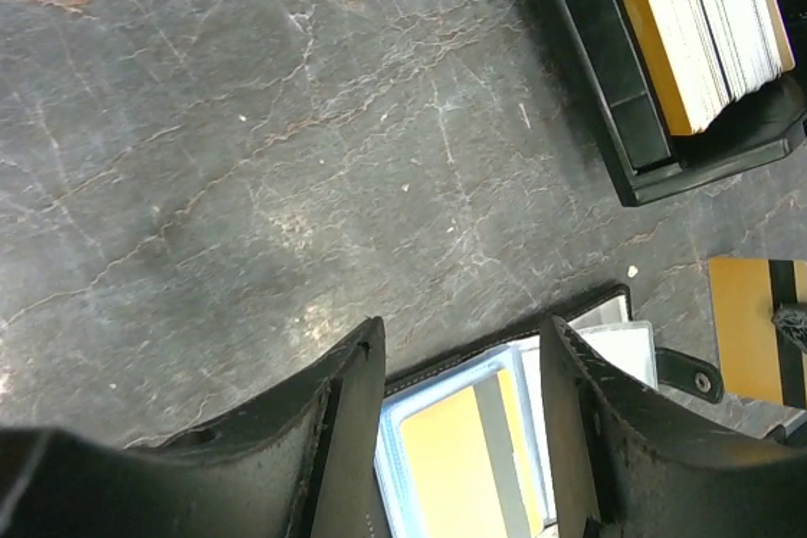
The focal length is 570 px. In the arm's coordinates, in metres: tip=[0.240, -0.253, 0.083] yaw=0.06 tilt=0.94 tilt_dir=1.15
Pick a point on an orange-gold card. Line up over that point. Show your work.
Orange-gold card: pixel (640, 22)
Spot straight below the gripper: (356, 302)
Error right in the image ≈ 0.092 m
Error up in the image ≈ 0.105 m
Image right, in the arm's axes = (cos(yaw), sin(yaw)) = (cos(0.06), sin(0.06)) = (0.998, 0.060)
Image up, in the arm's axes = (-sin(yaw), cos(yaw)) = (-0.060, 0.998)
Move = error right * image right + error up * image up = 0.092 * (0.998, 0.060) + 0.105 * (-0.060, 0.998) = (0.086, 0.110) m
New position = tip + move = (0.240, -0.253) + (0.086, 0.110) = (0.326, -0.143) m
Distance to move = sqrt(0.086^2 + 0.110^2) = 0.140 m
Lined up before moving (within 0.02 m)? 0.140 >= 0.02, so no
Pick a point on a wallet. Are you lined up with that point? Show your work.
Wallet: pixel (461, 476)
Spot straight below the gripper: (356, 302)
Error right in the image ≈ 0.041 m
Error up in the image ≈ -0.075 m
Image right, in the arm's axes = (cos(yaw), sin(yaw)) = (cos(0.06), sin(0.06)) = (0.998, 0.060)
Image up, in the arm's axes = (-sin(yaw), cos(yaw)) = (-0.060, 0.998)
Move = error right * image right + error up * image up = 0.041 * (0.998, 0.060) + (-0.075) * (-0.060, 0.998) = (0.045, -0.072) m
New position = tip + move = (0.240, -0.253) + (0.045, -0.072) = (0.285, -0.325) m
Distance to move = sqrt(0.045^2 + (-0.072)^2) = 0.085 m
Lined up (within 0.02 m)? 0.085 >= 0.02, so no
